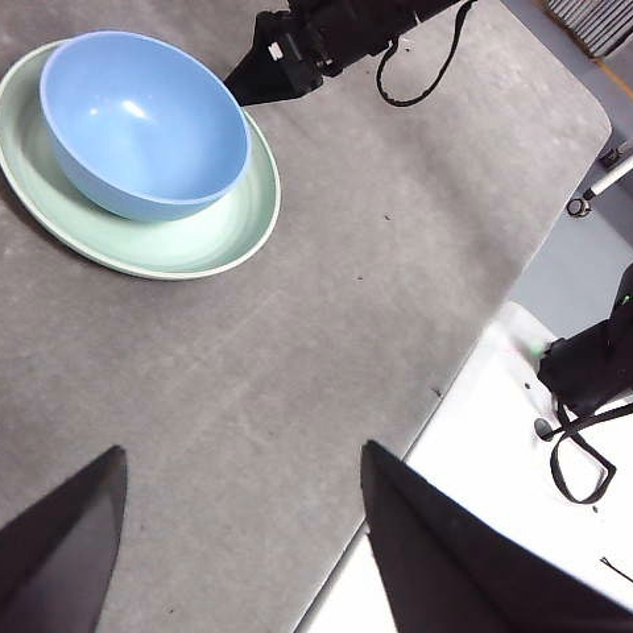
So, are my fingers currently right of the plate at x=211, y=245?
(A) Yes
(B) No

(A)

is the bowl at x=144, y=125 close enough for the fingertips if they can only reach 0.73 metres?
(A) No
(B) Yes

(B)

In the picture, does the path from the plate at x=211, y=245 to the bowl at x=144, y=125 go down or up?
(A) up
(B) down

(A)

